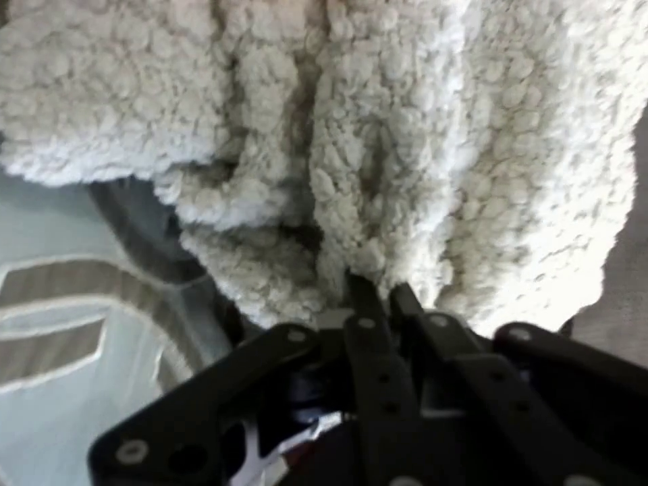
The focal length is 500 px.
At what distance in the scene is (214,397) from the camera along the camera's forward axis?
96 mm

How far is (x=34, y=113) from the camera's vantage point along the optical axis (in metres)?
0.14

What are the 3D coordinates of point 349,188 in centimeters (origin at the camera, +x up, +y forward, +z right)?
(1.7, 15.8, 0.8)

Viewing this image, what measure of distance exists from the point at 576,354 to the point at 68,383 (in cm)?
15.8

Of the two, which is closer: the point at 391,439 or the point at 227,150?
the point at 391,439

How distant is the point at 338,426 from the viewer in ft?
0.31

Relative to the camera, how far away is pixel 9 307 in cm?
15.3

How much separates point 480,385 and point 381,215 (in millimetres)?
72

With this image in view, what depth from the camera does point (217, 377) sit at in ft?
0.34

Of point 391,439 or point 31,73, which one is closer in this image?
point 391,439

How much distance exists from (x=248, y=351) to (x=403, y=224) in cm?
6.7

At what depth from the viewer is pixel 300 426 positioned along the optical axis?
0.398 ft

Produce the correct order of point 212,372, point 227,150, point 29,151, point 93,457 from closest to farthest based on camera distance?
point 93,457
point 212,372
point 29,151
point 227,150

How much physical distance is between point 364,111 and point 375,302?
0.188 feet

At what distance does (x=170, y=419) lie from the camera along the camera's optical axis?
0.293ft

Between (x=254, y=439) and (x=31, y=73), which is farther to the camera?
(x=31, y=73)

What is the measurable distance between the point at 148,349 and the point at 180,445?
0.419 ft

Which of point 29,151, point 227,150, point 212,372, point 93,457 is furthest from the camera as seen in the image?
point 227,150

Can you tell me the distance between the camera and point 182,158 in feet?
0.55

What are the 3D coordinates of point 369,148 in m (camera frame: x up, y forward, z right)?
(0.029, 0.156, 0.014)

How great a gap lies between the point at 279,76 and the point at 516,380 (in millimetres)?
115

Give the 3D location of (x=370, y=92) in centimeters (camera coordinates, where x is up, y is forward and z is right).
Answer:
(4.4, 14.8, 1.4)

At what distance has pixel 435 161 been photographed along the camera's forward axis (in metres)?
0.15
